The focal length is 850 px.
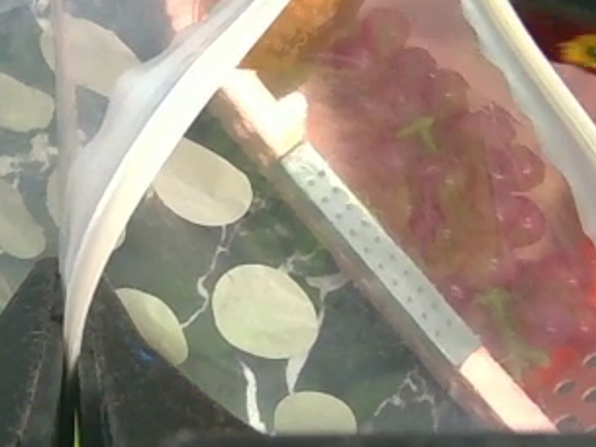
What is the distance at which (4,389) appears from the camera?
86mm

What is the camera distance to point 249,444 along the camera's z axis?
3.4cm

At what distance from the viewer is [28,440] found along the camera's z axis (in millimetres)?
73

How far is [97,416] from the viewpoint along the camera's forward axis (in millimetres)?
83

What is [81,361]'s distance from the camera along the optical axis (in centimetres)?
9.8

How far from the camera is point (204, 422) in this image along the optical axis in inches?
3.24

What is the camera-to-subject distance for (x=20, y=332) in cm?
10.4

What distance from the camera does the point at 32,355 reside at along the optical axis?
0.318ft
